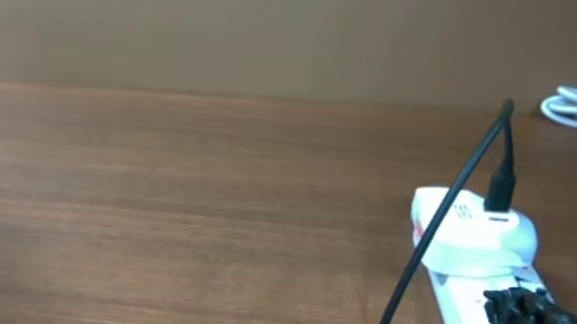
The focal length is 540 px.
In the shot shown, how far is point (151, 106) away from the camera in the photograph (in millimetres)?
594

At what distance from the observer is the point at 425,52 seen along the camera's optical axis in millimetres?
616

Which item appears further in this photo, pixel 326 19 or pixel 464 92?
pixel 464 92

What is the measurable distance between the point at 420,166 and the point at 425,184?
3.1 cm

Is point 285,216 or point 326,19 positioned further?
point 326,19

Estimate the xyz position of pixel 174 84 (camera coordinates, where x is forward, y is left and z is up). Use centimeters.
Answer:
(63.1, 13.6, 9.3)

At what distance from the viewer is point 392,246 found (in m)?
0.419

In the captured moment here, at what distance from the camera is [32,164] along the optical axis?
472 millimetres

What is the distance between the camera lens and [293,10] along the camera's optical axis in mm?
589

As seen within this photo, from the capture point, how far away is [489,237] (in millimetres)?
348

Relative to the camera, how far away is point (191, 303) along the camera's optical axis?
351 millimetres

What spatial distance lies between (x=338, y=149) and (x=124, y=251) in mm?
241

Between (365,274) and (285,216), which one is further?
(285,216)

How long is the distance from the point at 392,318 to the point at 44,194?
0.940 ft

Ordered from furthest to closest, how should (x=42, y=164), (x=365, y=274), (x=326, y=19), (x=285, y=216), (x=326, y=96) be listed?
(x=326, y=96) → (x=326, y=19) → (x=42, y=164) → (x=285, y=216) → (x=365, y=274)

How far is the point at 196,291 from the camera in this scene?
1.181ft

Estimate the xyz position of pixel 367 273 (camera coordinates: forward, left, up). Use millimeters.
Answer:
(391, -53, -76)

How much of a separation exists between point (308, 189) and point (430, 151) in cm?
15.0

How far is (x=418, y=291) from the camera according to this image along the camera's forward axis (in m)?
0.379

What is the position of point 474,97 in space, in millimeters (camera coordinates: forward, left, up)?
(646, -213, 76)

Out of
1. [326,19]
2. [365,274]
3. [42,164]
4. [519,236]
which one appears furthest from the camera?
[326,19]

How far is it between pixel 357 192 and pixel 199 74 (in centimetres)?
25.3

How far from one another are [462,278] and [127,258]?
22.1cm
